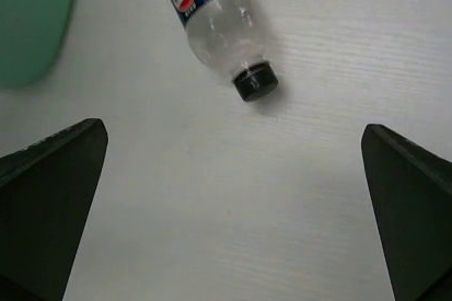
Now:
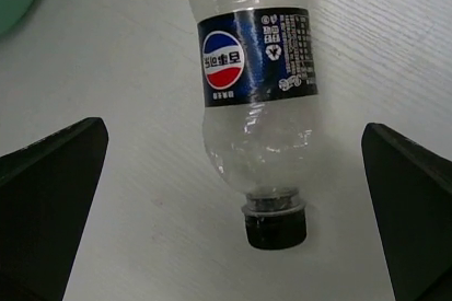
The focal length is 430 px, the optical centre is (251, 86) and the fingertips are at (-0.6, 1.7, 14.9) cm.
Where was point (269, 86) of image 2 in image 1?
out of view
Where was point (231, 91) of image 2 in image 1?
[193, 4]
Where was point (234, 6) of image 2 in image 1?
out of view
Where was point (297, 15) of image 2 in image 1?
out of view
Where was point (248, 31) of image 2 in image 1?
out of view
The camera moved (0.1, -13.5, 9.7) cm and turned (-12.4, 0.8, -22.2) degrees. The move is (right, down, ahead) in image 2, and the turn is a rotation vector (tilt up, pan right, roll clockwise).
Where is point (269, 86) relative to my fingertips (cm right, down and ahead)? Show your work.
In image 1: out of view, so can't triangulate
Depth by eye ≈ 18.6 cm
Right of the camera = (x - centre x) · depth / focal length = (269 - 251) · 18.6 / 430 = 0.8 cm
Down from the camera = (y - centre y) · depth / focal length = (86 - 86) · 18.6 / 430 = 0.0 cm
Offset = (right, down, depth) - fingertips = (0.8, 0.0, 18.6) - (-0.6, 1.7, 14.9) = (1.4, -1.7, 3.7) cm
Between the fingers? no
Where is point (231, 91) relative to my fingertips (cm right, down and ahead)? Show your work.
In image 1: (193, 4)
Lens distortion: small
Corrected for the turn = (193, 4) rotated by (12.4, -0.8, 22.2) degrees = (239, -115)
Parallax in y = -115 - 91 = -206 px
Pixels from centre = -115 - 86 = -201 px
Depth = (focal length · move down - pixels from centre · move ahead) / parallax = (430 · (-13.5) - (-201) · 9.7) / (-206) = (-5805 - (-1949.7)) / (-206) = -3855.3 / (-206) = 18.7 cm
Right of the camera = (x - centre x) · depth / focal length = (231 - 251) · 18.7 / 430 = -0.9 cm
Down from the camera = (y - centre y) · depth / focal length = (91 - 86) · 18.7 / 430 = 0.2 cm
Offset = (right, down, depth) - fingertips = (-0.9, 0.2, 18.7) - (-0.6, 1.7, 14.9) = (-0.3, -1.5, 3.8) cm
Between the fingers? no
